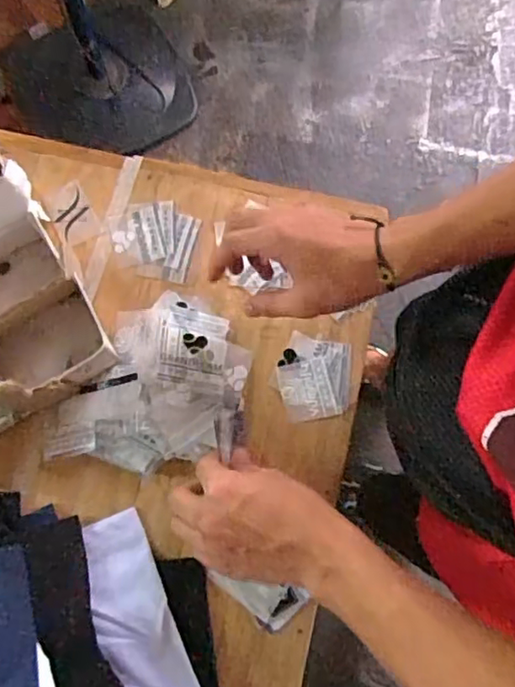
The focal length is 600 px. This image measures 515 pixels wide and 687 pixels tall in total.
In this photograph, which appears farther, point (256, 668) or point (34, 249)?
point (34, 249)

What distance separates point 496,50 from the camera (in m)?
1.559

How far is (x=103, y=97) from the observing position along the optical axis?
144.7cm

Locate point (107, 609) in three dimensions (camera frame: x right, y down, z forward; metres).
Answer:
(-0.125, 0.218, 0.508)

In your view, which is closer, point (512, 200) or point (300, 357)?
point (512, 200)

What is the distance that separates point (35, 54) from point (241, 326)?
1405 mm

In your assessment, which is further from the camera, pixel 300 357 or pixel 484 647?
pixel 300 357

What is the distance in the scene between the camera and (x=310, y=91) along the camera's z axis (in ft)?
5.077

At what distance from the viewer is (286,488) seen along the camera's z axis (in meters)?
0.455

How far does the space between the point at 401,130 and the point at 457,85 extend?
198 mm

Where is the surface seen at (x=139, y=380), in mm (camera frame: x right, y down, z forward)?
(-108, 32, 546)

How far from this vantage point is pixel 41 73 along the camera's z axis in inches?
63.23

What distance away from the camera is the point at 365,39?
157.8 centimetres

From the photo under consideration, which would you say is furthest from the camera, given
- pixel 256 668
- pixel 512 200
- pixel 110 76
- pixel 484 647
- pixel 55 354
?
pixel 110 76

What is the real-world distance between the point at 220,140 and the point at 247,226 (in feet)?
3.649

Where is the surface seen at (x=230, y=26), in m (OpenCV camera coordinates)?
(-0.078, -0.877, 1.603)

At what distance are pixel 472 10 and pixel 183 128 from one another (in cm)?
84.5

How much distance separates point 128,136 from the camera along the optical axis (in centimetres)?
146.2

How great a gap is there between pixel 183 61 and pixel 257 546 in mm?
1441

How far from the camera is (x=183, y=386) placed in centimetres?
53.5

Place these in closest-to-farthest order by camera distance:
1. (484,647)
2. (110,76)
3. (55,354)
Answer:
(484,647), (55,354), (110,76)

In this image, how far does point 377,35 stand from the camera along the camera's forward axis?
62.07 inches

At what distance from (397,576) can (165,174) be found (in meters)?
0.430
